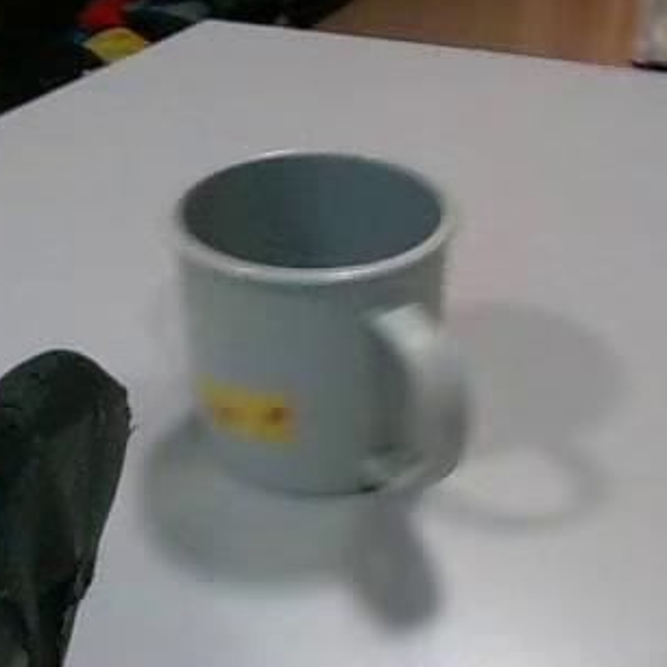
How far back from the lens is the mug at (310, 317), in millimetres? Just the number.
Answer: 222
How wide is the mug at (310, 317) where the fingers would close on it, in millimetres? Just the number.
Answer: 70
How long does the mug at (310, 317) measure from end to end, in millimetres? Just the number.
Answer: 106
